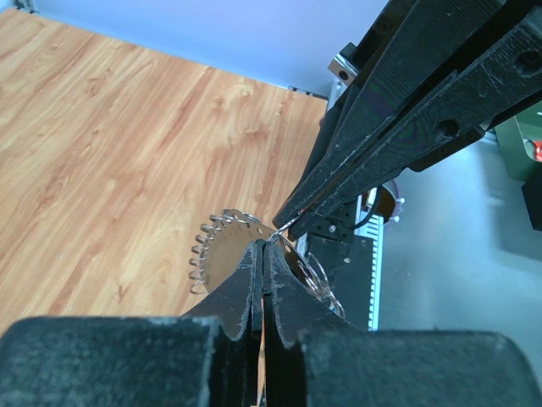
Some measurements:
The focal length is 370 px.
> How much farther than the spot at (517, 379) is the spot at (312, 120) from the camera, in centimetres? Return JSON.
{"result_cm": 69.3}
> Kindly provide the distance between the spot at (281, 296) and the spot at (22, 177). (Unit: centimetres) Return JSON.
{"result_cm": 57.9}
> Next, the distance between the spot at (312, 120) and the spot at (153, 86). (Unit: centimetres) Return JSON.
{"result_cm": 31.3}
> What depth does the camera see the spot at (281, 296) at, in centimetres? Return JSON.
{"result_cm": 9.1}
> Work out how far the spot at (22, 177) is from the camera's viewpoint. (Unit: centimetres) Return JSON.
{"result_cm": 53.2}
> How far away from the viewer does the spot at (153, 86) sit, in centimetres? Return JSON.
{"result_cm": 70.0}
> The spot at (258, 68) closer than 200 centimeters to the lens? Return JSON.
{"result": true}
